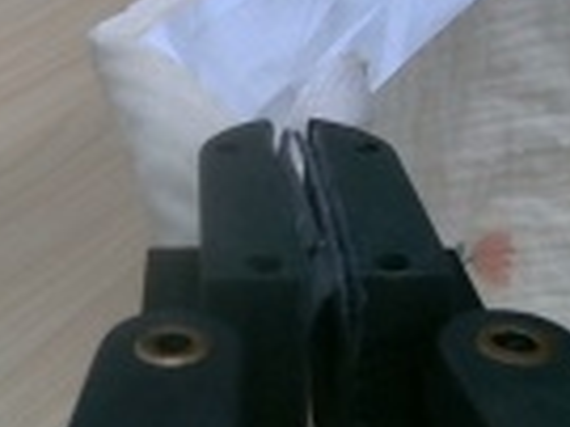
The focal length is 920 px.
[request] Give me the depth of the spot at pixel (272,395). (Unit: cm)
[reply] 7.9
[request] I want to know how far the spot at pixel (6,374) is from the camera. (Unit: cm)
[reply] 32.0
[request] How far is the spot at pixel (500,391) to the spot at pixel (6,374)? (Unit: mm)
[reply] 280
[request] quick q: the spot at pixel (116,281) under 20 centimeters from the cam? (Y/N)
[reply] N
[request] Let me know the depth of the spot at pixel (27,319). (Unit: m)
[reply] 0.340
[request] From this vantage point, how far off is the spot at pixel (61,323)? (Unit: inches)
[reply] 13.5
